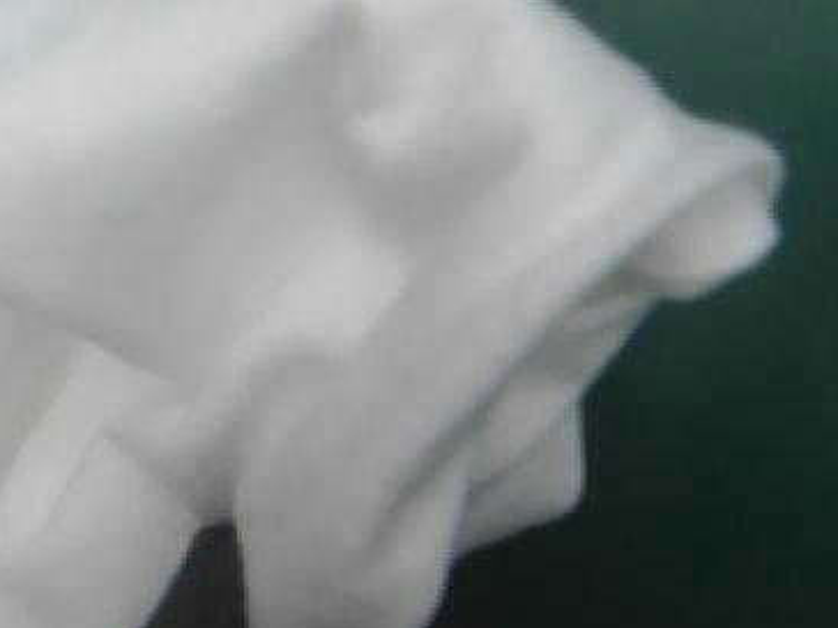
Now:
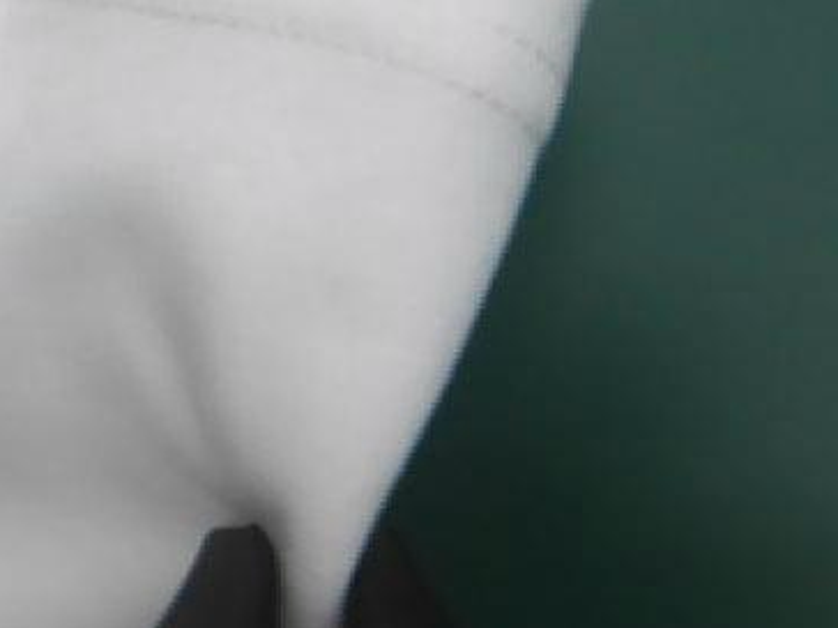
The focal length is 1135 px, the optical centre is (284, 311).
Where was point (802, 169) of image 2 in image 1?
out of view
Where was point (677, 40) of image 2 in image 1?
out of view
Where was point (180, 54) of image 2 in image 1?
out of view
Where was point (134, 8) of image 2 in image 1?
out of view
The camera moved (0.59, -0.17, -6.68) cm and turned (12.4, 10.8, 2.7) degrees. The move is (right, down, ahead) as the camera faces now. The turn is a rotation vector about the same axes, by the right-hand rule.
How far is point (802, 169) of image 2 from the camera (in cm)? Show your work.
Match in image 1: out of view, so can't triangulate
Depth: about 16.1 cm
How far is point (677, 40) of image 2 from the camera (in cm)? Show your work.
Match in image 1: out of view, so can't triangulate
Depth: about 16.6 cm
